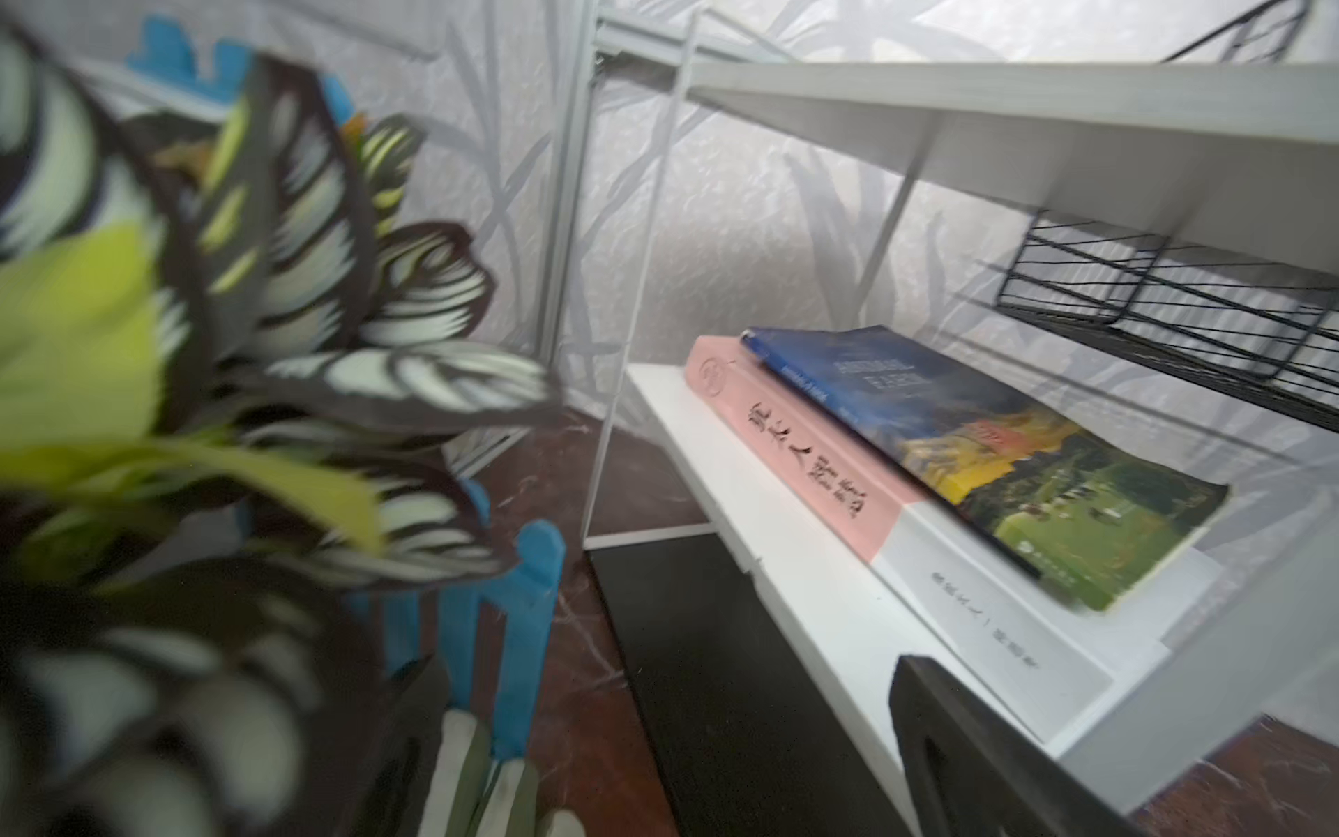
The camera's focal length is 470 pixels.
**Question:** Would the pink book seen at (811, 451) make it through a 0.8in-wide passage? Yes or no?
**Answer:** no

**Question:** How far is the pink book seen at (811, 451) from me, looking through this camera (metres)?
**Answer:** I'd say 0.242m.

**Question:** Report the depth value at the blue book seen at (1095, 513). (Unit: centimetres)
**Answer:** About 19.9cm.

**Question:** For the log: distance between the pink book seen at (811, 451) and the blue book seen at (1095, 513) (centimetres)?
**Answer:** I'd say 11.8cm.

